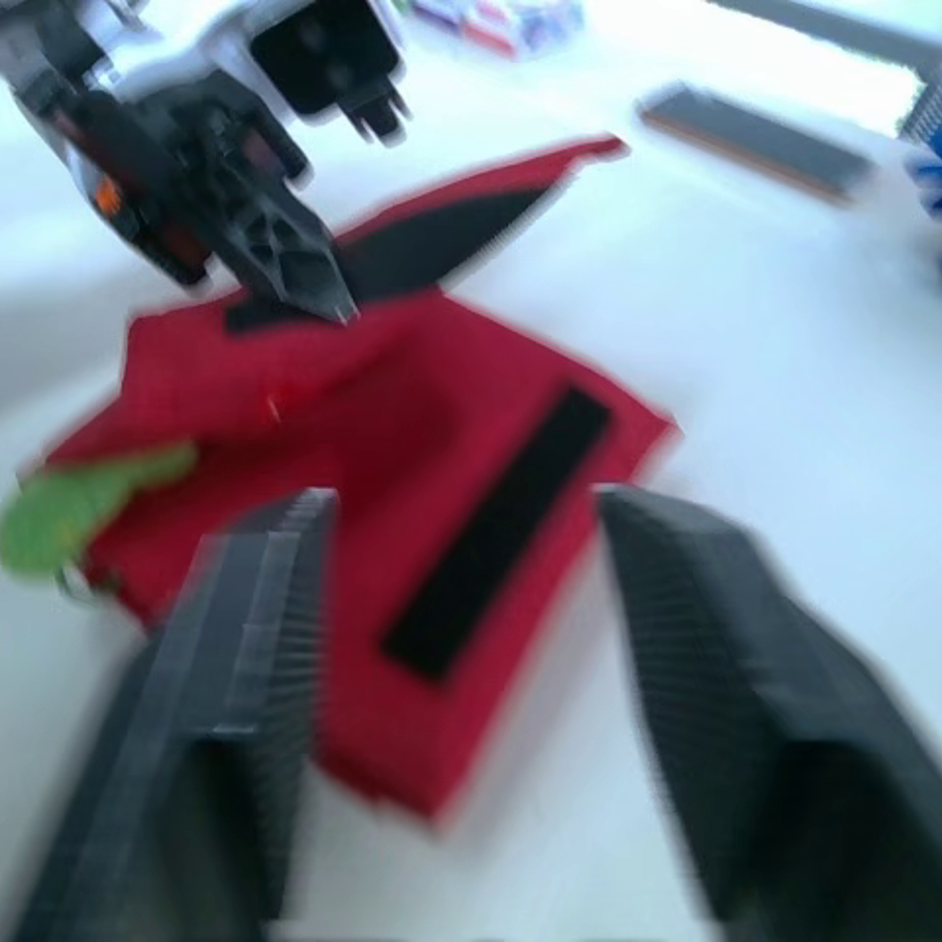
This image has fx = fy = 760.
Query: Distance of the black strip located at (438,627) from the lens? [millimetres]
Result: 213 millimetres
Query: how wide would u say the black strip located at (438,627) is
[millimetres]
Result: 19 millimetres
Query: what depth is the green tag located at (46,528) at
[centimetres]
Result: 21.4 centimetres
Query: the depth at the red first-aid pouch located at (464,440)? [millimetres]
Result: 253 millimetres
